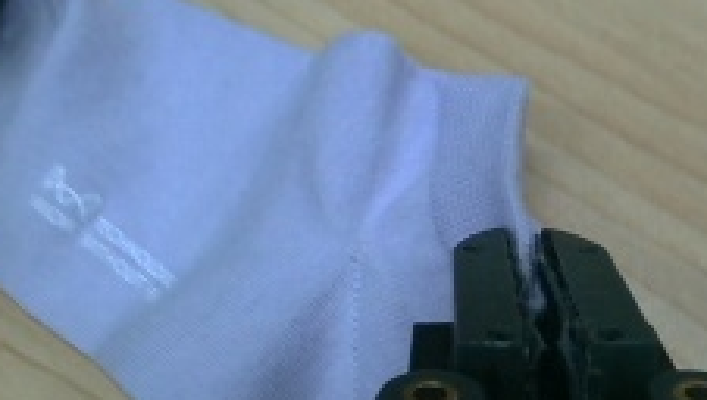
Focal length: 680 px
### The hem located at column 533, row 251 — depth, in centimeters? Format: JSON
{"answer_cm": 10.4}

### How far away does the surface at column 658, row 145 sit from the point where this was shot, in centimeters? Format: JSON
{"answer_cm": 13.6}

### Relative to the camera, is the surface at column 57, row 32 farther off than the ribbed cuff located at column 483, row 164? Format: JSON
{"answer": true}

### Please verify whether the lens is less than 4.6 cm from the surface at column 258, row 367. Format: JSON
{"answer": false}

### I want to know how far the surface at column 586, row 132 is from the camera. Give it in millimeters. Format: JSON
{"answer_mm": 141}

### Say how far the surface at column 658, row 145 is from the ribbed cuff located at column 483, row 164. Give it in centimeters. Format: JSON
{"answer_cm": 4.3}

